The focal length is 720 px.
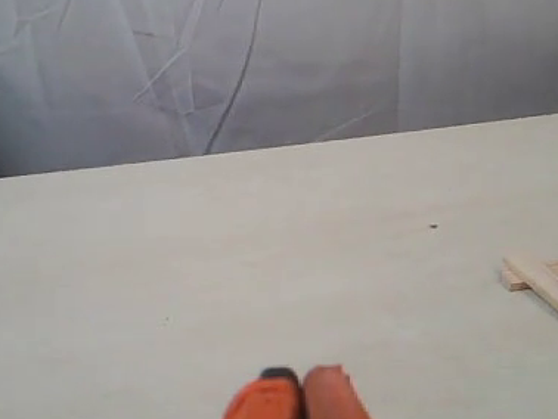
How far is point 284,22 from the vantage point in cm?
80.3

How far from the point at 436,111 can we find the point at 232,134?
0.25 m

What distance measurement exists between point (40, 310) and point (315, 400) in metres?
0.41

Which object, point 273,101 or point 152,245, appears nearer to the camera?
point 152,245

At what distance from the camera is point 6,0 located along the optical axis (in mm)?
748

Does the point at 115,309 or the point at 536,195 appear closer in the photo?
the point at 115,309

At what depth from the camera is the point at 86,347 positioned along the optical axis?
446mm

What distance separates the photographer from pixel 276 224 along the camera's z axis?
581 mm

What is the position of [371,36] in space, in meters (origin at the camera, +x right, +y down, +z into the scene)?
(0.105, -0.197, 0.829)

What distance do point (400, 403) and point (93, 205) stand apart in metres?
0.33

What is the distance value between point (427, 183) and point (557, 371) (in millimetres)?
256

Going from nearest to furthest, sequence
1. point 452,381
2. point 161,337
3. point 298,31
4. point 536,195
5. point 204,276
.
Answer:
point 452,381, point 161,337, point 204,276, point 536,195, point 298,31

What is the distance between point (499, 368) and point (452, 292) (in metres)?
0.08

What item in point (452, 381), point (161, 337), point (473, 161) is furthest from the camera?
point (473, 161)

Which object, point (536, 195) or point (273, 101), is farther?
point (273, 101)

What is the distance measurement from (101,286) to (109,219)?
0.10 meters

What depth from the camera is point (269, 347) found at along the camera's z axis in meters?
0.44

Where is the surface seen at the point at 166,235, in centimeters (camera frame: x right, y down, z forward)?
(-8.8, 2.0, 57.0)

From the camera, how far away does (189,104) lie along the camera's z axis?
0.83 metres

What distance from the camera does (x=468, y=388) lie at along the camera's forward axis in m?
0.41

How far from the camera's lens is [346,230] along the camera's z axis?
1.868ft

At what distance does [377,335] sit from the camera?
17.73 inches

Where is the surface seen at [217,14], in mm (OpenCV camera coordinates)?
(-65, -209, 785)
